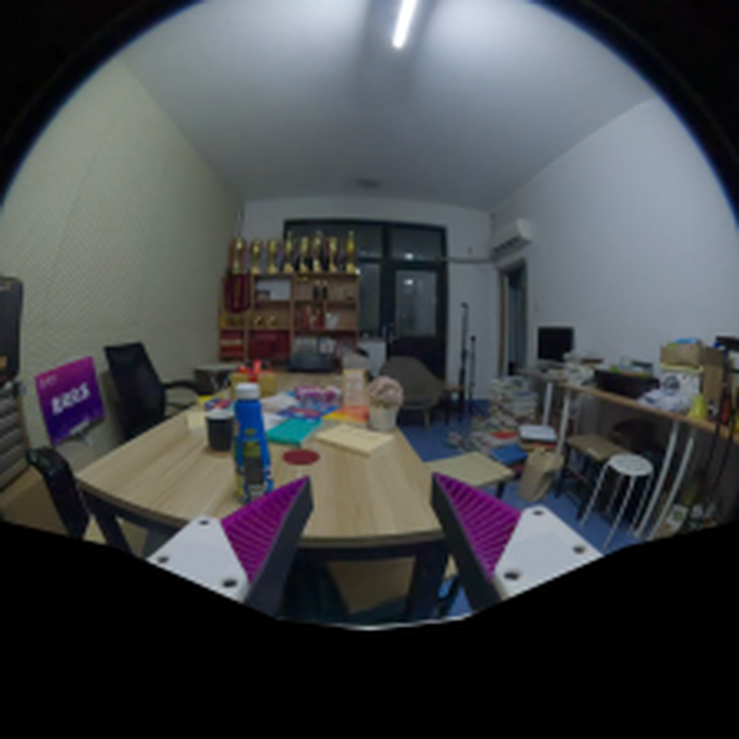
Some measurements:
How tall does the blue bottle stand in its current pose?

It's 20.2 centimeters tall.

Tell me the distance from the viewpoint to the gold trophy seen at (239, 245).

Its depth is about 335.8 centimeters.

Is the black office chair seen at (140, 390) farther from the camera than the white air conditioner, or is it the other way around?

That would be the white air conditioner.

